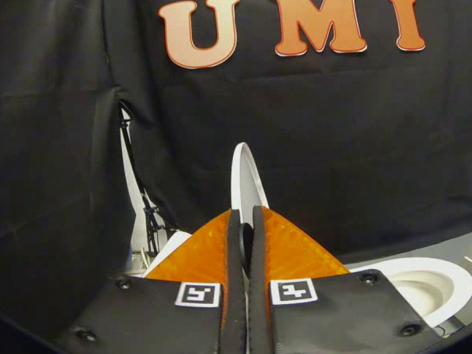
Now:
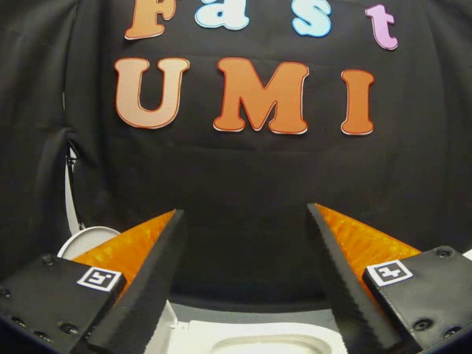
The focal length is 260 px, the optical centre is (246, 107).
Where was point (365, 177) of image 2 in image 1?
[427, 96]
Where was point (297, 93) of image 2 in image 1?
[350, 13]
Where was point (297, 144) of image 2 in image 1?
[360, 63]
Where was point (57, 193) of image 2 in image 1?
[115, 160]
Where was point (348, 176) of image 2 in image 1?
[412, 95]
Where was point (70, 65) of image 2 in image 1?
[109, 22]
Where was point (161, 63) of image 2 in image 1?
[209, 1]
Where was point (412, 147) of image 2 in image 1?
[461, 65]
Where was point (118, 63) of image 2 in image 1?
[162, 10]
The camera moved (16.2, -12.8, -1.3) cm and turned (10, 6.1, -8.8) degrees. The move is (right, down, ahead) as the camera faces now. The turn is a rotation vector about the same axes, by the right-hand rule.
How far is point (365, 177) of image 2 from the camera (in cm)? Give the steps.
Same point in image 1: (427, 96)
Lens distortion: too large to triangulate
Depth by eye ≈ 106.3 cm
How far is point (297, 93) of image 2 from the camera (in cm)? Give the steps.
Same point in image 1: (350, 13)
Lens distortion: too large to triangulate
Depth by eye ≈ 107.8 cm
